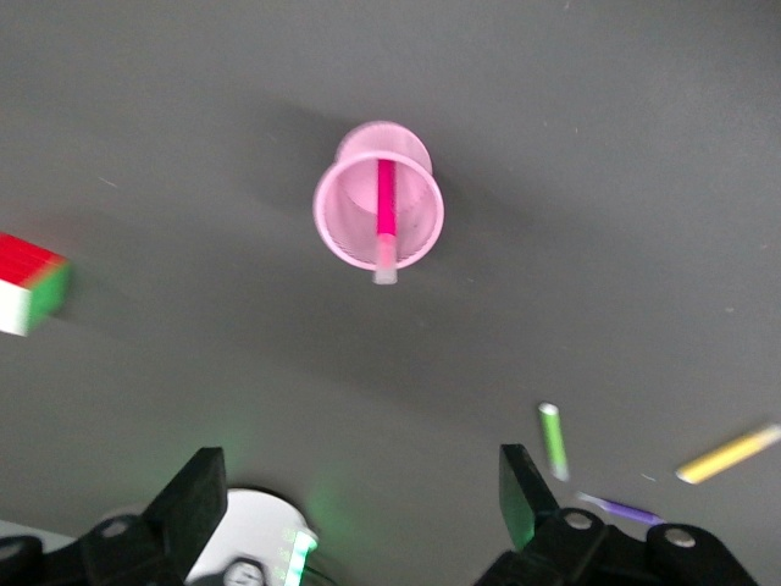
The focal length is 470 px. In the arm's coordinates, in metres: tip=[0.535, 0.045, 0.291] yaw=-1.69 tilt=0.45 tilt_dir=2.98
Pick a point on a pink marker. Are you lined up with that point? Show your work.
Pink marker: pixel (383, 241)
Where the gripper would land: (383, 238)
Gap right in the image ≈ 0.000 m
Gap up in the image ≈ -0.002 m
Image right, in the arm's axes = (cos(yaw), sin(yaw)) = (cos(-1.69), sin(-1.69)) = (-0.119, -0.993)
Image up, in the arm's axes = (-sin(yaw), cos(yaw)) = (0.993, -0.119)
Move = gap right × image right + gap up × image up = 0.000 × (-0.119, -0.993) + (-0.002) × (0.993, -0.119) = (-0.002, 0.000) m
Target = tip + move = (0.535, 0.045) + (-0.002, 0.000) = (0.533, 0.045) m
Length of the move = √((-0.002)² + 0.000²) = 0.002 m
Lined up (within 0.02 m)? 0.002 < 0.02, so yes
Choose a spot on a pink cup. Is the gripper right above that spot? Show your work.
Pink cup: pixel (345, 194)
Where the gripper would land: (383, 238)
Gap right in the image ≈ -0.033 m
Gap up in the image ≈ 0.009 m
Image right, in the arm's axes = (cos(yaw), sin(yaw)) = (cos(-1.69), sin(-1.69)) = (-0.119, -0.993)
Image up, in the arm's axes = (-sin(yaw), cos(yaw)) = (0.993, -0.119)
Move = gap right × image right + gap up × image up = -0.033 × (-0.119, -0.993) + 0.009 × (0.993, -0.119) = (0.013, 0.032) m
Target = tip + move = (0.535, 0.045) + (0.013, 0.032) = (0.548, 0.077) m
Length of the move = √(0.013² + 0.032²) = 0.035 m
Lined up (within 0.02 m)? 0.035 ≥ 0.02, so no
